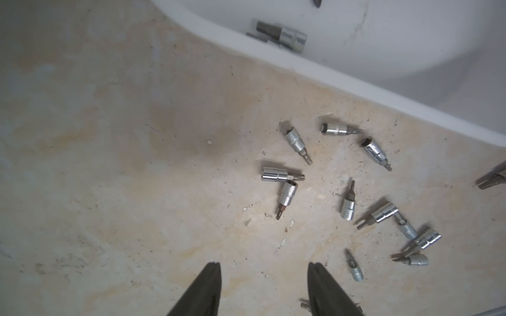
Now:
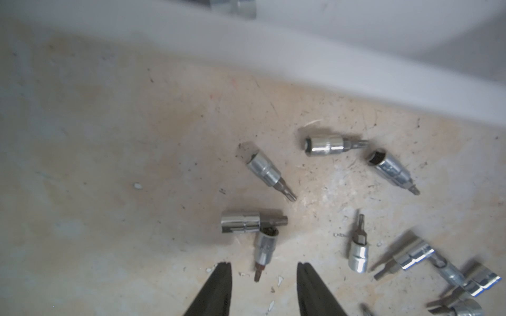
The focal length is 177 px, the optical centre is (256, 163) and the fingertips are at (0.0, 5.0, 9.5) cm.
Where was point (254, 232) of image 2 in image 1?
[281, 183]
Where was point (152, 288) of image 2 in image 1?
[203, 217]
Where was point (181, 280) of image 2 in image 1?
[225, 214]
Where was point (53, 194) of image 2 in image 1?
[152, 141]
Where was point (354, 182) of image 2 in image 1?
[350, 157]
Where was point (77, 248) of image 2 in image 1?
[160, 181]
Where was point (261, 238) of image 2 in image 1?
[286, 186]
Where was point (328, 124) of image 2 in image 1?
[338, 116]
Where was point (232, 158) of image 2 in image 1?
[273, 131]
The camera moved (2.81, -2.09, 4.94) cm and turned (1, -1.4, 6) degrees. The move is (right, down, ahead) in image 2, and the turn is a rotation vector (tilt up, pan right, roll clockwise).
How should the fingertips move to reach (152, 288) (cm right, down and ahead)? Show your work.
Same point in image 1: (203, 217)
Lens distortion: small
With the camera's turn undone = (203, 217) rotated by (-1, 1.4, -6) degrees = (213, 225)
Disparity in y = 225 - 288 = -63 px
Pixels from centre = 225 - 163 = 62 px
Depth = (focal length · move down - pixels from centre · move ahead) / disparity = (177 · (-2.09) - 62 · 4.94) / (-63) = (-369.93 - 306.28) / (-63) = -676.21 / (-63) = 10.7 cm
Right of the camera ≈ -6.4 cm
Down from the camera ≈ 7.0 cm
From the fingertips = (right, down, depth) - fingertips = (-6.4, 7.0, 10.7) - (0.0, 5.0, 9.5) = (-6.4, 2.0, 1.2) cm
Between the fingers? no
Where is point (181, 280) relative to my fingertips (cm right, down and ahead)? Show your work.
Same point in image 1: (225, 214)
Lens distortion: small
With the camera's turn undone = (225, 214) rotated by (-1, 1.4, -6) degrees = (235, 220)
Disparity in y = 220 - 280 = -60 px
Pixels from centre = 220 - 163 = 57 px
Depth = (focal length · move down - pixels from centre · move ahead) / disparity = (177 · (-2.09) - 57 · 4.94) / (-60) = (-369.93 - 281.58) / (-60) = -651.51 / (-60) = 10.9 cm
Right of the camera ≈ -4.6 cm
Down from the camera ≈ 6.7 cm
From the fingertips = (right, down, depth) - fingertips = (-4.6, 6.7, 10.9) - (0.0, 5.0, 9.5) = (-4.6, 1.7, 1.4) cm
Between the fingers? no
